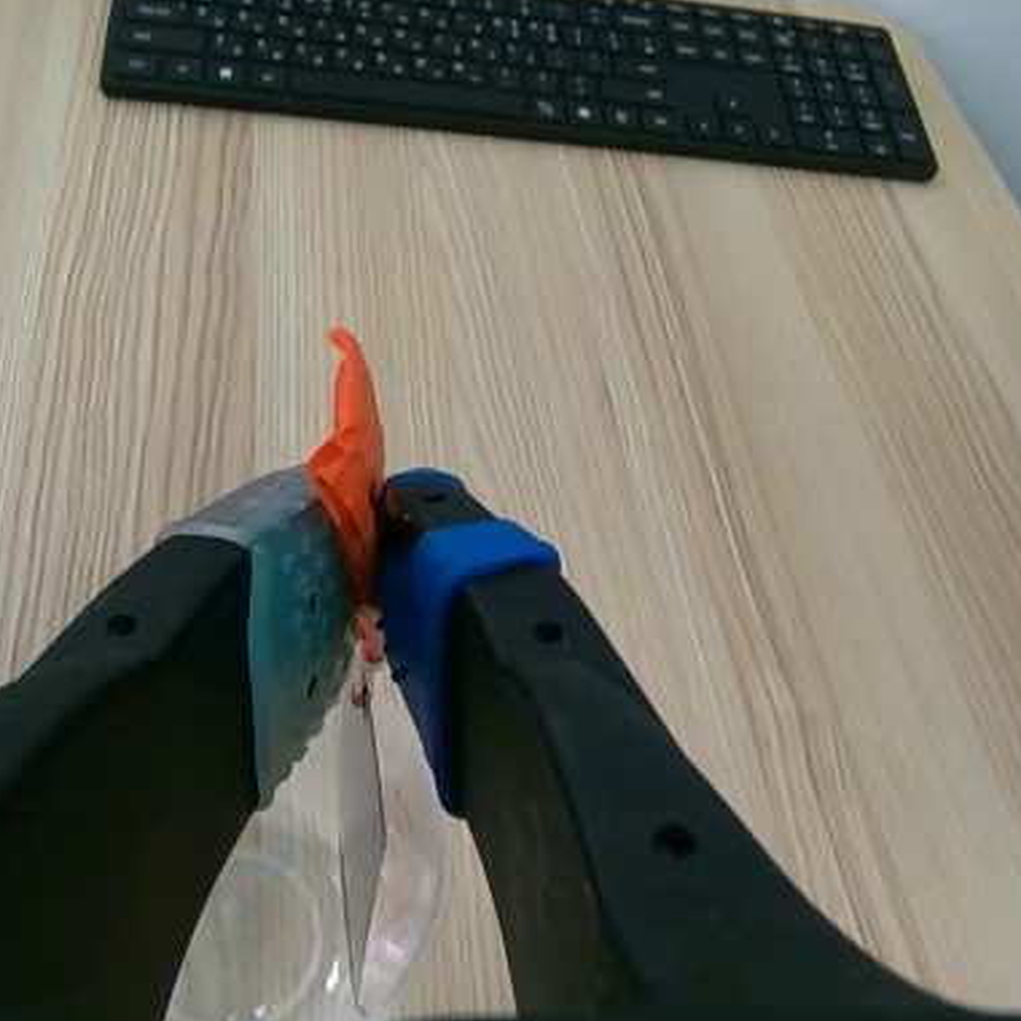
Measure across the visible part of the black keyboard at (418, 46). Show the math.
True size ≈ 40.8 cm
Endpoints: (112, 12), (913, 101)
Size in pixels = √((913 − 112)² + (101 − 12)²) = 806 px
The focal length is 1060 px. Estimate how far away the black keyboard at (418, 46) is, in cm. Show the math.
Depth = focal length × true size / size in pixels = 1060 × 40.8 / 806 = 53.7 cm
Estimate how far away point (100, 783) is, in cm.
7.7
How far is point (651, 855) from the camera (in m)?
0.065
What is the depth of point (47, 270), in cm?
40.5
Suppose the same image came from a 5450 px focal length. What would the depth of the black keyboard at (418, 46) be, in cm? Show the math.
Depth = focal length × true size / size in pixels = 5450 × 40.8 / 806 = 275.9 cm
